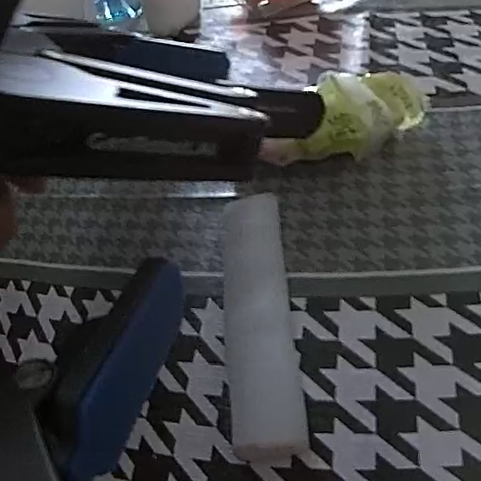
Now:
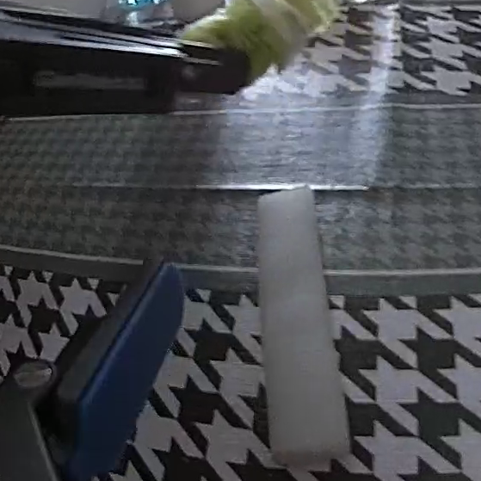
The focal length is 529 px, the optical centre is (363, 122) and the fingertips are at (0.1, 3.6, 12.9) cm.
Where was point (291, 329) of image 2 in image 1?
[253, 330]
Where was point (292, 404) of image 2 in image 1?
[254, 402]
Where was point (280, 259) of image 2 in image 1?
[244, 263]
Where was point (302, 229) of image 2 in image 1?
[266, 234]
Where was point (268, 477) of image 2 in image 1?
[231, 473]
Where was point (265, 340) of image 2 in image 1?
[228, 341]
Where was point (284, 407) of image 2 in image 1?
[246, 405]
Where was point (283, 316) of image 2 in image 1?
[245, 318]
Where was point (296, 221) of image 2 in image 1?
[260, 227]
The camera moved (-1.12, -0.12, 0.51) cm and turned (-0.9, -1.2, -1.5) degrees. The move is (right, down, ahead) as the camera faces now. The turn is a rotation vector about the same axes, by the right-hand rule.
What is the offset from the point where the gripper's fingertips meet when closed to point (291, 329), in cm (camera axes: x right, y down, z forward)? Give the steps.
In image 1: (253, 330)
Lens distortion: too large to triangulate
Estimated depth ≈ 15.5 cm
Right of the camera ≈ -2.3 cm
Down from the camera ≈ 6.4 cm
From the fingertips = (right, down, depth) - fingertips = (-2.3, 6.4, 15.5) - (0.1, 3.6, 12.9) = (-2.4, 2.8, 2.6) cm
Would closing now pinch that exact spot? no
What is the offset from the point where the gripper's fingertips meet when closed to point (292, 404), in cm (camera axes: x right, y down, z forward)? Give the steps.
In image 1: (254, 402)
Lens distortion: too large to triangulate
Estimated depth ≈ 13.2 cm
Right of the camera ≈ -2.0 cm
Down from the camera ≈ 7.9 cm
From the fingertips = (right, down, depth) - fingertips = (-2.0, 7.9, 13.2) - (0.1, 3.6, 12.9) = (-2.1, 4.3, 0.3) cm
Would closing now pinch that exact spot? no
